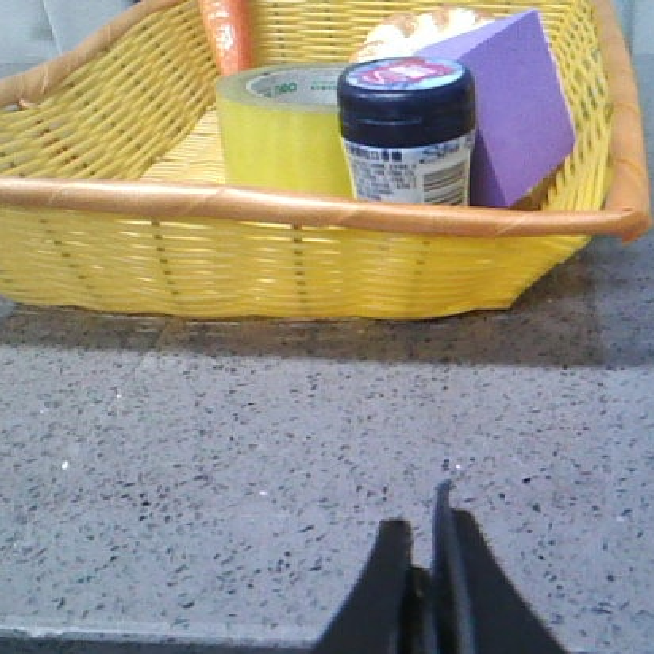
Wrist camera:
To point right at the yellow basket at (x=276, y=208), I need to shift 0.046 metres left and 0.031 metres up.
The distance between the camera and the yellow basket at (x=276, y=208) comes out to 0.237 metres.
